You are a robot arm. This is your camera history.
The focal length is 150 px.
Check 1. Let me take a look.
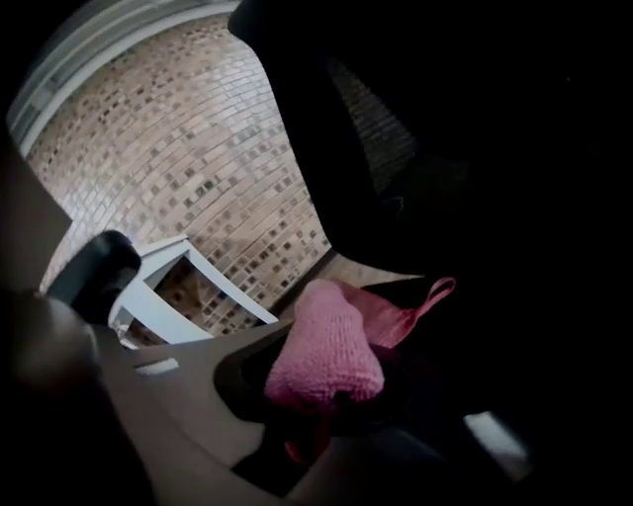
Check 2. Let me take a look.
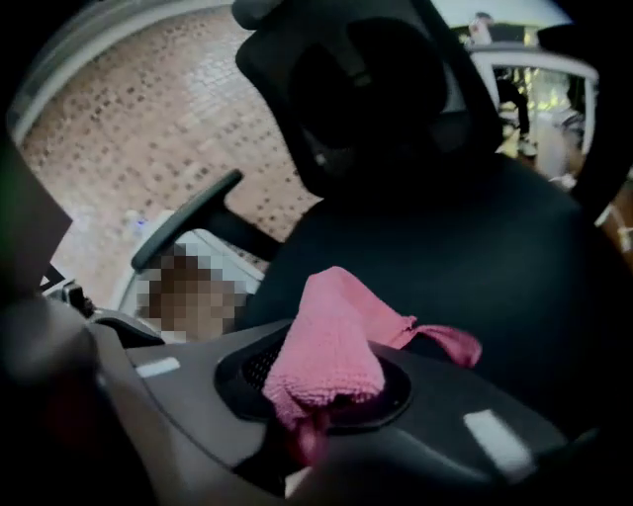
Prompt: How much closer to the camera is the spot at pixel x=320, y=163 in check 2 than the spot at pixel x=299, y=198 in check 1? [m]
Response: 0.566

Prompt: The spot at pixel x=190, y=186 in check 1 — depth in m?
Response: 0.593

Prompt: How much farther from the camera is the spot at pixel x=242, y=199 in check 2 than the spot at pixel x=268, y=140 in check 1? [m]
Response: 0.191

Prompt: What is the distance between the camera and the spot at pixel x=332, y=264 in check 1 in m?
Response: 1.053

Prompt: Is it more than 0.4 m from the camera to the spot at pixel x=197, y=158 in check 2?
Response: Yep

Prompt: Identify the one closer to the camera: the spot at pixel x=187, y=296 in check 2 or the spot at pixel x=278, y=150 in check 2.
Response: spot at pixel x=187, y=296 in check 2

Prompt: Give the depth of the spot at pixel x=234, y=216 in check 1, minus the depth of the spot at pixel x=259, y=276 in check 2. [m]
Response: -0.315

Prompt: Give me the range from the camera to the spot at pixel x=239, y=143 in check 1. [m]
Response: 0.671

